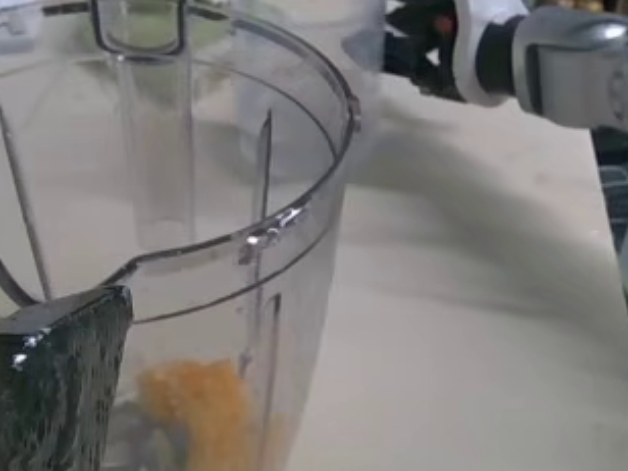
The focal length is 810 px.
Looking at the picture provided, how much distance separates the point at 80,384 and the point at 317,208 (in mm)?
108

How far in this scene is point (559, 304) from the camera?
416mm

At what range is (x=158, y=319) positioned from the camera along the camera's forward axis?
174 mm

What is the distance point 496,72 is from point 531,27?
0.03m

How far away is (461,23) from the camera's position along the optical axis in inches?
17.63

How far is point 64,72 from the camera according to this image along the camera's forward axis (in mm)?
259

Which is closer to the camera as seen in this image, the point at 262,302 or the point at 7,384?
the point at 7,384

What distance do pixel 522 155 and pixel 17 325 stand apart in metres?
0.48

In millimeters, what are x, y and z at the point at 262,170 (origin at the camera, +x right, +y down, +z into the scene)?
(-17, -21, 260)

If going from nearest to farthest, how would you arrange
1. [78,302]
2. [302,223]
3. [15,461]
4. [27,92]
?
[15,461]
[78,302]
[302,223]
[27,92]

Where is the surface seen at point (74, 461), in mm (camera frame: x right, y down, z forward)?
(-23, 22, 78)

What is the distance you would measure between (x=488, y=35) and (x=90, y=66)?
10.09 inches

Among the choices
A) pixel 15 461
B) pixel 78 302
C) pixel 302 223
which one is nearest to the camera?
pixel 15 461

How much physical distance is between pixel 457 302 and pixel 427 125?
0.17 meters

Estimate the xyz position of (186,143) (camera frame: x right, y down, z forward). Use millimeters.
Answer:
(-44, -31, 278)

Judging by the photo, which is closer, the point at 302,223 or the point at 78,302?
the point at 78,302

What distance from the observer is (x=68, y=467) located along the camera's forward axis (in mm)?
76

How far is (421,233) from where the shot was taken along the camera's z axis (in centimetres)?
45.2

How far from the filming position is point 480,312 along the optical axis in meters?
0.41

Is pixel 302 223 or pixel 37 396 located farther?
pixel 302 223

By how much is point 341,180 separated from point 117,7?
0.362ft

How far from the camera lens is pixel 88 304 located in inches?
3.43

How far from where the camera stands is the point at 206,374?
20.1cm
